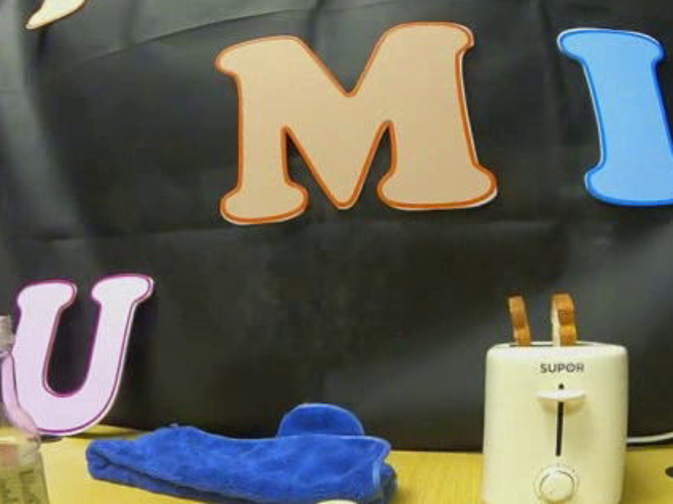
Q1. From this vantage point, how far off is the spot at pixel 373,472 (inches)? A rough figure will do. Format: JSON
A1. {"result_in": 16}

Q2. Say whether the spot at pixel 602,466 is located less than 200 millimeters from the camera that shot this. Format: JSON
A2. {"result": false}

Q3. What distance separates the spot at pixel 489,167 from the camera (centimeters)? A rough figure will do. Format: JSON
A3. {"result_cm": 66}

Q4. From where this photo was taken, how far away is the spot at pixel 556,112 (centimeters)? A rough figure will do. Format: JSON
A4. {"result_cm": 65}

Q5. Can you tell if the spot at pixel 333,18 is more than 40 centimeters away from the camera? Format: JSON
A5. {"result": true}

